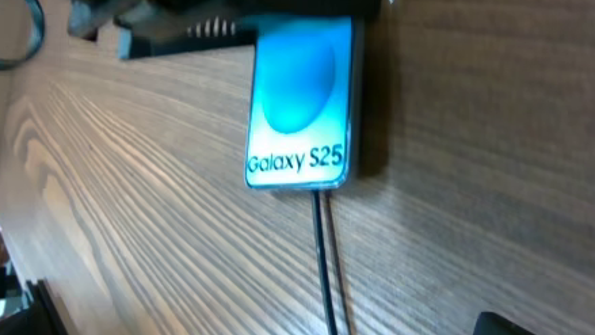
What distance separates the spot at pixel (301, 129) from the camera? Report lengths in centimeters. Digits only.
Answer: 19.2
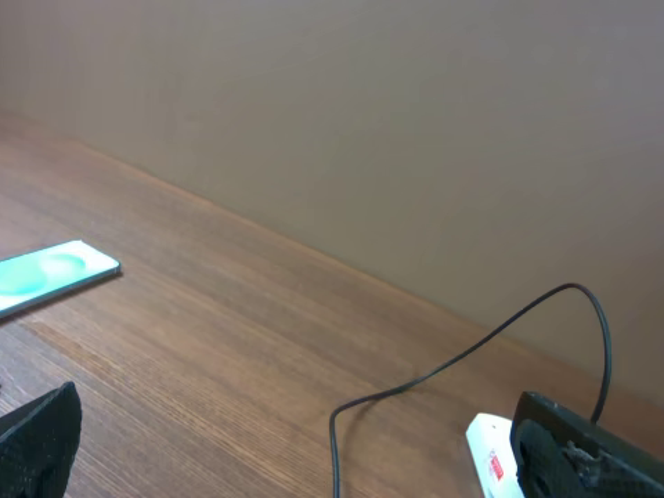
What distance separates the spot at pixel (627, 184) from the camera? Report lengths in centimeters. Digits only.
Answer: 53.0
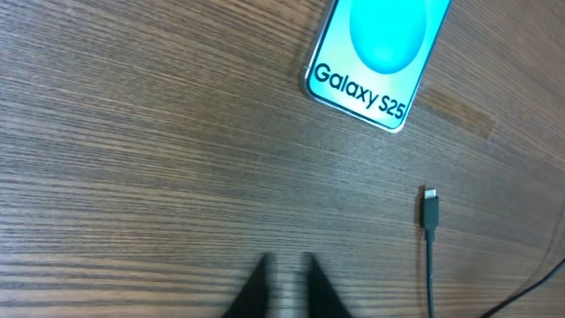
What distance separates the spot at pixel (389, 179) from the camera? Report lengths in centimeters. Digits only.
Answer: 20.1
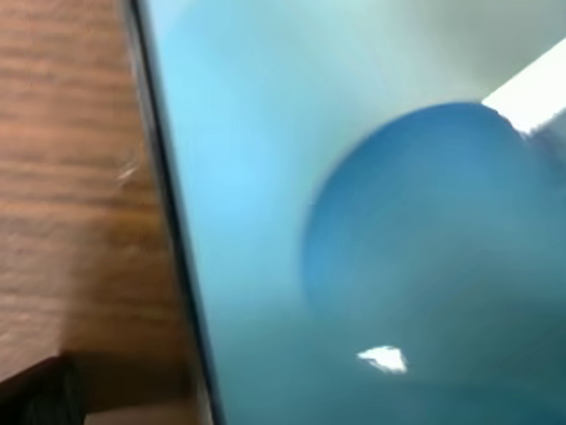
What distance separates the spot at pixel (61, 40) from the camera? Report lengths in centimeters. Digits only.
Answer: 8.2
